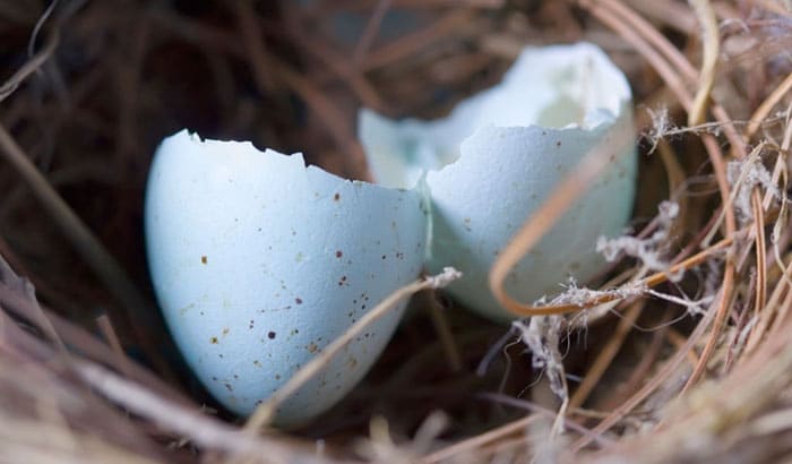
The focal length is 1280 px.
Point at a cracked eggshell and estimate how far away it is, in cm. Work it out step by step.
Location: (274, 268)
Edges: (152, 169), (378, 352)
Size in the image = sqrt((378 - 152)^2 + (352 - 169)^2) = 291 px
True size: about 2.2 cm
Distance = focal length * true size / size in the image = 1280 * 2.2 / 291 = 9.7 cm
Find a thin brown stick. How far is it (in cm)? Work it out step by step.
Location: (339, 344)
Edges: (244, 426), (450, 267)
Size in the image = sqrt((450 - 244)^2 + (426 - 267)^2) = 260 px
True size: about 1.8 cm
Distance = focal length * true size / size in the image = 1280 * 1.8 / 260 = 8.9 cm
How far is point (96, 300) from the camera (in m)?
0.115
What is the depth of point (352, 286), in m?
0.096
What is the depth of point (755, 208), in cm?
9.6
